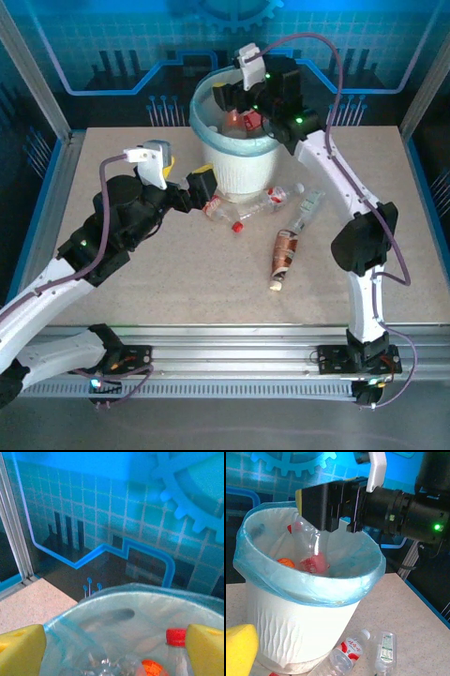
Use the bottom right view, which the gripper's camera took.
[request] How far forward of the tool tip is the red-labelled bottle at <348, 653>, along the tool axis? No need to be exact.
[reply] 0.25 m
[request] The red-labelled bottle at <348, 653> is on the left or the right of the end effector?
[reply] left
